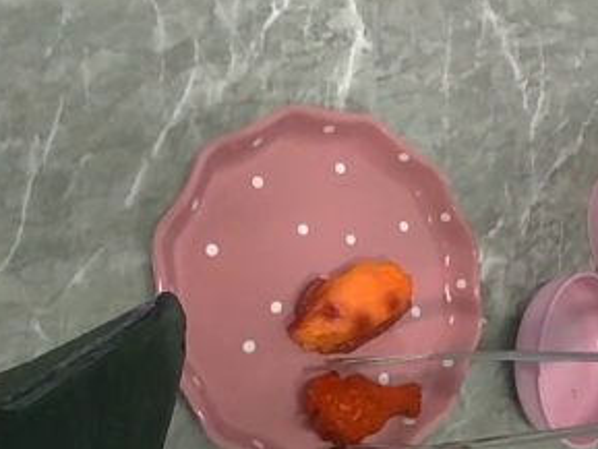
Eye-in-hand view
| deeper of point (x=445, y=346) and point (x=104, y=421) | point (x=445, y=346) |
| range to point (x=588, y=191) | 0.57 m |
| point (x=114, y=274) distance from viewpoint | 0.40 m |
